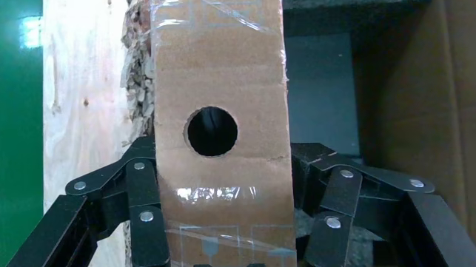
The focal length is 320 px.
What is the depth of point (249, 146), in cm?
12.0
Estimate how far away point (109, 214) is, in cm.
11.9
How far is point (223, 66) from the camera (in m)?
0.120
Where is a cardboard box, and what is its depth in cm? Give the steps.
Location: (216, 15)
Endpoints: (156, 107), (285, 100)
Size in pixels = sqrt((285 - 156)^2 + (107 - 100)^2) = 129 px
Actual size: about 4.8 cm
Depth = focal length * actual size / size in pixels = 320 * 4.8 / 129 = 11.9 cm
